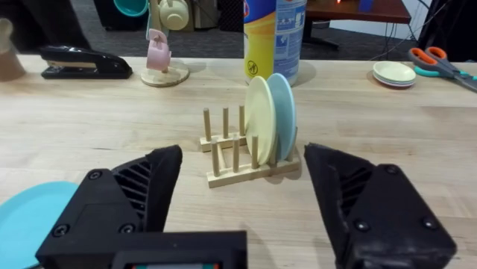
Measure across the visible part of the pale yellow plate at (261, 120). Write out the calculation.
True size ≈ 10.9 cm
Edge pixels: (258, 76), (262, 163)
Size in pixels = √((262 − 258)² + (163 − 76)²) = 87 px
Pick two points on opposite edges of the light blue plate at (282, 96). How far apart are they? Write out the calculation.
True size ≈ 9.9 cm
Edge pixels: (278, 73), (288, 153)
Size in pixels = √((288 − 278)² + (153 − 73)²) = 81 px
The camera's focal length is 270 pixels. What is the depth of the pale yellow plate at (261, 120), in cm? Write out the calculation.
Depth = focal length × true size / size in pixels = 270 × 10.9 / 87 = 33.8 cm
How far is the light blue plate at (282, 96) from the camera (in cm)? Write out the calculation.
Depth = focal length × true size / size in pixels = 270 × 9.9 / 81 = 33.0 cm
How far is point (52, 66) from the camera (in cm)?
58.8
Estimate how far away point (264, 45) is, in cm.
47.0
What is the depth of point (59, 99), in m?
0.518
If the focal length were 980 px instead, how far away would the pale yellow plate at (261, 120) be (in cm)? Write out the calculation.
Depth = focal length × true size / size in pixels = 980 × 10.9 / 87 = 122.8 cm
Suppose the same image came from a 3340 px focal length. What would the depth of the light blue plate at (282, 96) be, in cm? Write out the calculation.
Depth = focal length × true size / size in pixels = 3340 × 9.9 / 81 = 408.2 cm
